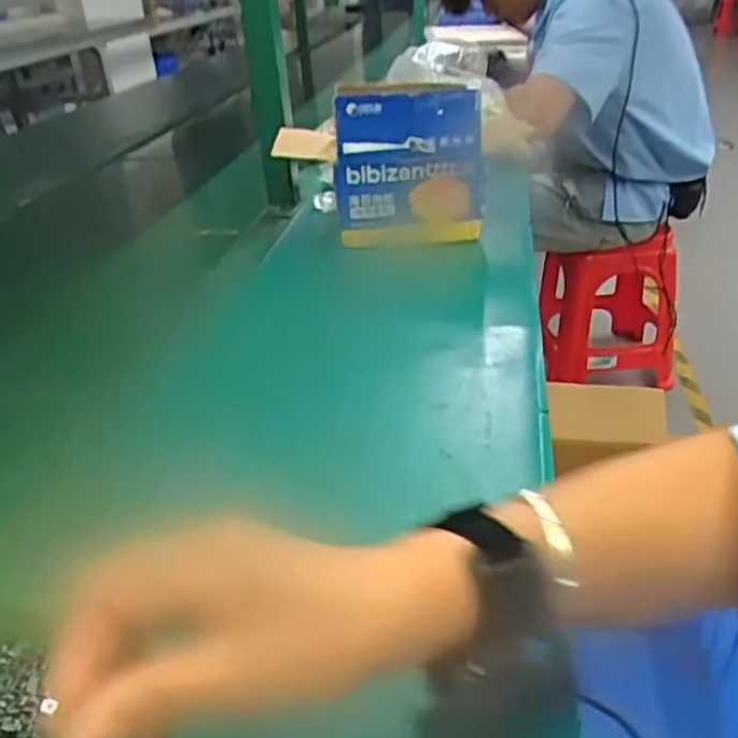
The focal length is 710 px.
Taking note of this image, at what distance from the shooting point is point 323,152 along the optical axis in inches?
30.88

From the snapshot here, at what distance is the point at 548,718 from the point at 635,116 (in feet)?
4.910

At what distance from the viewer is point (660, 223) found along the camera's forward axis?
1726 millimetres

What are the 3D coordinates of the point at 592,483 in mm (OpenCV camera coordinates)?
(98, 50, 309)

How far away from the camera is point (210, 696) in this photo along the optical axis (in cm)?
21.3

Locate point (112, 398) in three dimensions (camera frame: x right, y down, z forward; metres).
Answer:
(-0.346, 0.040, 0.974)

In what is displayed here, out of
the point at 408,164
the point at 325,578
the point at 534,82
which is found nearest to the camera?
the point at 325,578

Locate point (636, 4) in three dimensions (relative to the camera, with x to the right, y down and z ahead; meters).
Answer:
(0.519, -0.706, 1.390)

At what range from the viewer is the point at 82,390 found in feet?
3.269

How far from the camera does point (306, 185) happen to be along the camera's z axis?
106.2cm

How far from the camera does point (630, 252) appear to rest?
1.736 m

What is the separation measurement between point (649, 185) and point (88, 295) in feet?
4.079

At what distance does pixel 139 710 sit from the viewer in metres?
0.206

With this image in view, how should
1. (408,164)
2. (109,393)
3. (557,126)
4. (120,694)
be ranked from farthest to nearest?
(557,126) > (109,393) > (408,164) > (120,694)

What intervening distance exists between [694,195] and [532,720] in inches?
66.58

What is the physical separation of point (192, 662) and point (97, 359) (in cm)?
84.5

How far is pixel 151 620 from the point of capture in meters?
0.213

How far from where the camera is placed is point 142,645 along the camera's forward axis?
8.31 inches

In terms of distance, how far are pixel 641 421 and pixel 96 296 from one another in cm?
109.8

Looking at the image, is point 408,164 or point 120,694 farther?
point 408,164

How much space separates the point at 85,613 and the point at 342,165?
663 millimetres

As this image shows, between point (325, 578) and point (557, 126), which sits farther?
point (557, 126)

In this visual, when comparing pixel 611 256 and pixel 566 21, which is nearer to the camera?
pixel 566 21
